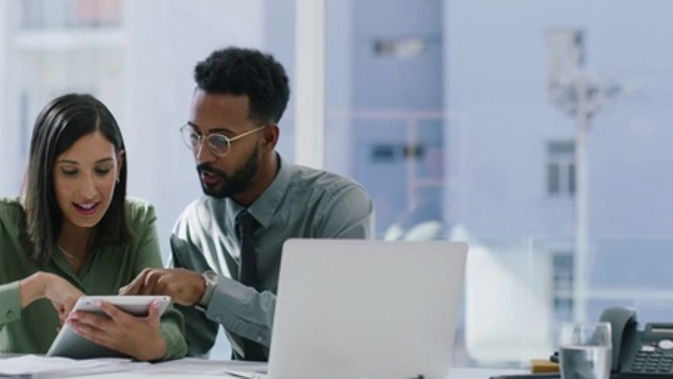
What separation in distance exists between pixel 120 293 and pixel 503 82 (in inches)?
71.5

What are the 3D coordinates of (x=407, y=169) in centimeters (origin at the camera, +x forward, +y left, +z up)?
(441, -22, 6)

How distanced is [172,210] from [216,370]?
190 centimetres

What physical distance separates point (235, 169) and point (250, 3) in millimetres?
1190

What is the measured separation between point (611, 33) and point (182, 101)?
1.36m

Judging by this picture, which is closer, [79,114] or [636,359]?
[636,359]

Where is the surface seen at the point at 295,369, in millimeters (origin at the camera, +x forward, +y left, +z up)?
(2461, 71, -308)

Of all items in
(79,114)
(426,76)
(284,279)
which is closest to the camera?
(284,279)

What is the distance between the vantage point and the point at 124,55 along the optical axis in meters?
4.63

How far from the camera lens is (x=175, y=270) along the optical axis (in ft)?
9.77

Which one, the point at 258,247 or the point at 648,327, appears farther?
the point at 258,247

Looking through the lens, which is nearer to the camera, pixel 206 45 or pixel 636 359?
pixel 636 359

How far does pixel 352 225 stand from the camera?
3485mm

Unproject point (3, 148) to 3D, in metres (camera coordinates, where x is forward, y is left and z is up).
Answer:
(4.77, 1.11, 0.14)

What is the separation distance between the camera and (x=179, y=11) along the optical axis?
15.1 feet

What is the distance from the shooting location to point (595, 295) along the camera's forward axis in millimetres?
4373

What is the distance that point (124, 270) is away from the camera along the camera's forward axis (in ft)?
11.0

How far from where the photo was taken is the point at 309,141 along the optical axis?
4.40 meters

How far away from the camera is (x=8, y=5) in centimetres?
473

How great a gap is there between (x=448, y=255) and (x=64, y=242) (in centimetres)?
121

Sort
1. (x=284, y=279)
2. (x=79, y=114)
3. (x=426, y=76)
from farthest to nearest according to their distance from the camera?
(x=426, y=76)
(x=79, y=114)
(x=284, y=279)

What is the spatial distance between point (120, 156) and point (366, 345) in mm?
1127

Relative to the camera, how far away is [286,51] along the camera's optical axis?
14.7ft
